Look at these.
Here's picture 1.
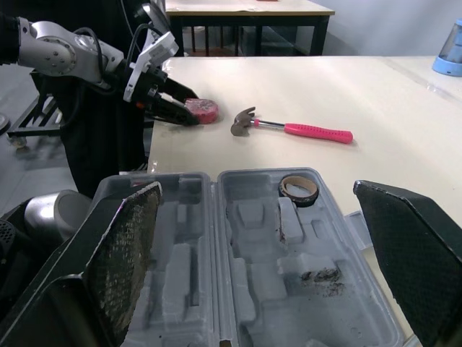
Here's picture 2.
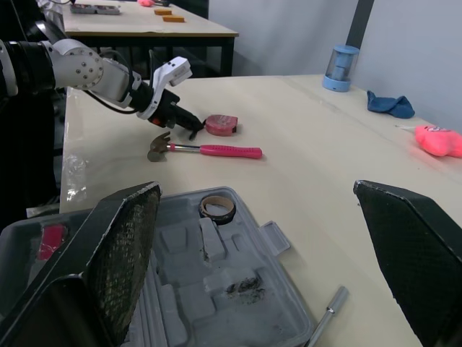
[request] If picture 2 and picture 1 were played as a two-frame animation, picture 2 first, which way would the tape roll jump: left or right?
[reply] right
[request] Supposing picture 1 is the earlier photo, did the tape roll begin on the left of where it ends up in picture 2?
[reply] no
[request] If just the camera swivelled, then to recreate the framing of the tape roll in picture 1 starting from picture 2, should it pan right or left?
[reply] left
